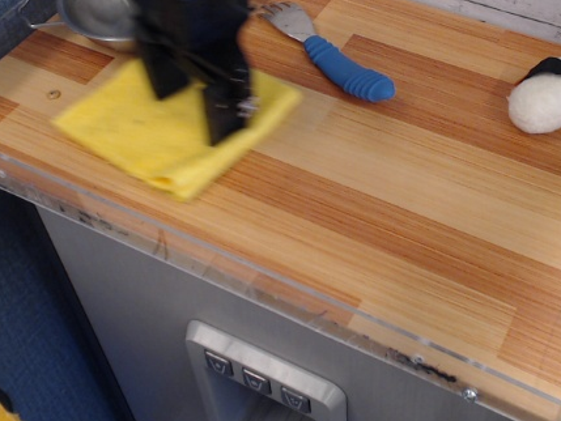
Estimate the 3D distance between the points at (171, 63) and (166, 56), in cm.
0.7
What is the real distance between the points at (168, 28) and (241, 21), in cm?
4.1
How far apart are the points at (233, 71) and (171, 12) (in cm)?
4.6
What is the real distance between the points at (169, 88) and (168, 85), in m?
0.003
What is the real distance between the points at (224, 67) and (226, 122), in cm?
5.1
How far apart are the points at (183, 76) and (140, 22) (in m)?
0.051
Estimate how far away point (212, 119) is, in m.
0.448
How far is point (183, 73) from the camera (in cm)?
50.5
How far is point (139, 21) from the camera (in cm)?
46.9
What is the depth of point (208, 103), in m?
0.441
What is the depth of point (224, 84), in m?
0.436
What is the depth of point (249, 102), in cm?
44.0
